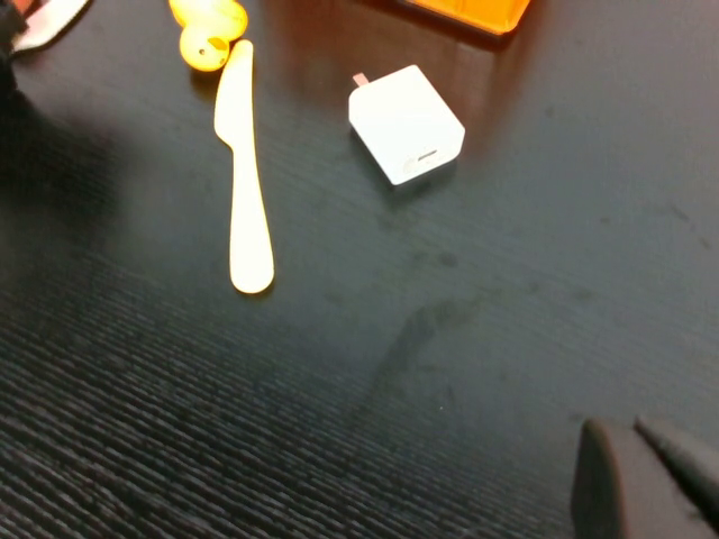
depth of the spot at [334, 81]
approximately 42.2 centimetres
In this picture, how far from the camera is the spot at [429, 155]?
approximately 38.1 centimetres
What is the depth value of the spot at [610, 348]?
approximately 34.8 centimetres
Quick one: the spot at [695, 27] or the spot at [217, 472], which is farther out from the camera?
the spot at [695, 27]
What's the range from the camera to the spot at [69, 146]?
approximately 39.7 centimetres
